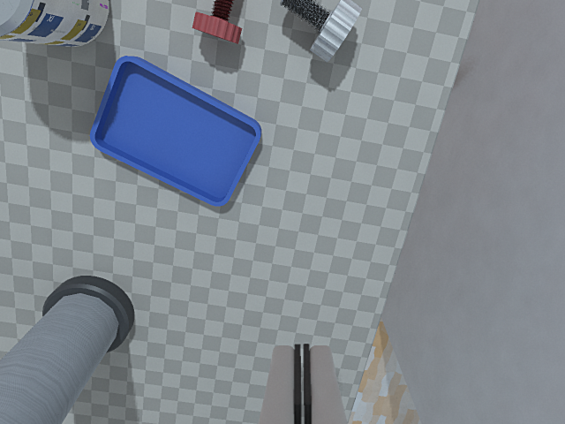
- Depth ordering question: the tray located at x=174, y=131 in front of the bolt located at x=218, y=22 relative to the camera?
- no
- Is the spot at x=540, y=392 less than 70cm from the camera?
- yes
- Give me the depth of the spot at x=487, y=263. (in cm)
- 70.1cm
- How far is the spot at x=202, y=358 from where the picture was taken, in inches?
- 18.0in
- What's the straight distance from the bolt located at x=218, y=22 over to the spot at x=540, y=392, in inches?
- 24.1in
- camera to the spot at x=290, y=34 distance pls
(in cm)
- 33.7cm
